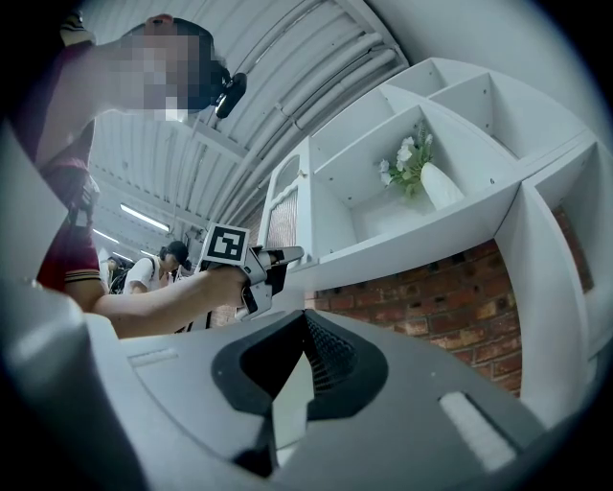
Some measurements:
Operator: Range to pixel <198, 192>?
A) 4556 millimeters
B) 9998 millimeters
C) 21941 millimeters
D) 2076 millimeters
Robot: D
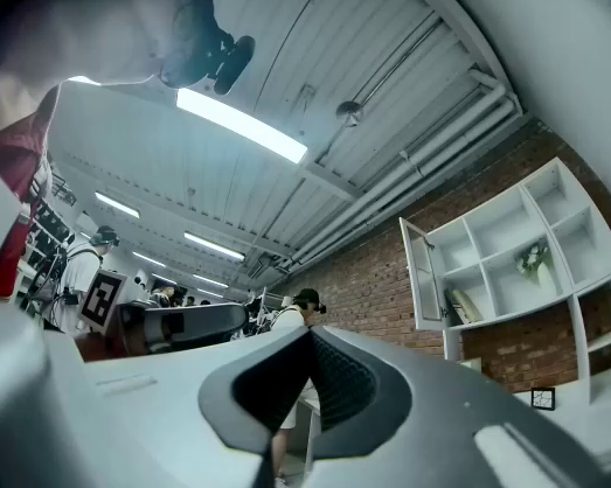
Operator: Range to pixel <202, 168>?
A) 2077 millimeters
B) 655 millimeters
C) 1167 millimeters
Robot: A
